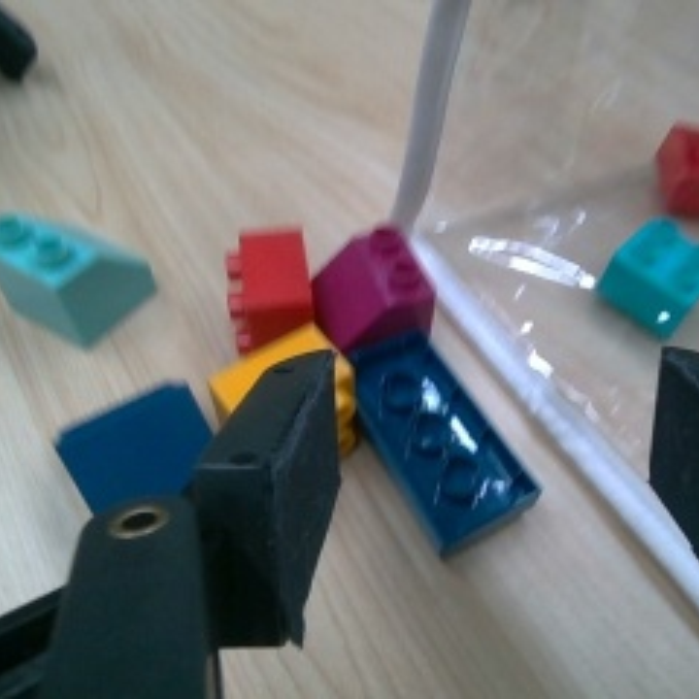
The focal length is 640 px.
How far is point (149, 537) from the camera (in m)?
0.063
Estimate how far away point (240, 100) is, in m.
0.291
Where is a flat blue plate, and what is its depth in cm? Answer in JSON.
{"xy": [444, 441], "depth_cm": 17.6}
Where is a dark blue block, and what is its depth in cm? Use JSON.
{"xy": [135, 441], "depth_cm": 14.9}
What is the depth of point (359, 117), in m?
0.293
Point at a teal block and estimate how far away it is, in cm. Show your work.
Pixel: (59, 272)
Endpoints: (38, 322), (83, 231)
Apparent size = √((83 − 38)² + (322 − 231)²) = 102 px
True size ≈ 3.1 cm
Depth = focal length × true size / apparent size = 640 × 3.1 / 102 = 19.5 cm
